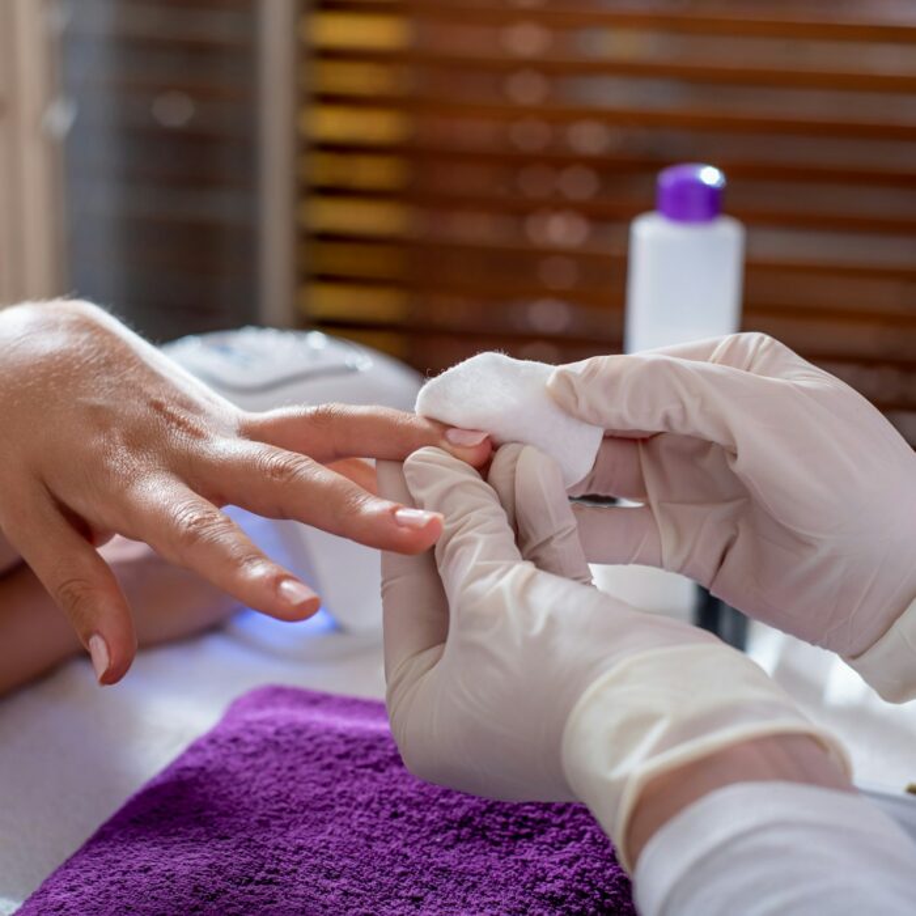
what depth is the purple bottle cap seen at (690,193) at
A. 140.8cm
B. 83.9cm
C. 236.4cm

B. 83.9cm

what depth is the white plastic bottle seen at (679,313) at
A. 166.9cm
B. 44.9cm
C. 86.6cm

C. 86.6cm

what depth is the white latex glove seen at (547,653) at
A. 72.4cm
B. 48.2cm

B. 48.2cm

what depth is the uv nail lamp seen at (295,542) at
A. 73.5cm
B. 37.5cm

A. 73.5cm

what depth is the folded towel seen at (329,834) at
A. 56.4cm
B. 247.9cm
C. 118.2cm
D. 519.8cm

A. 56.4cm

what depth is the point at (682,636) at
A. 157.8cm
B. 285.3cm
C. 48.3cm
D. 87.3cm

C. 48.3cm

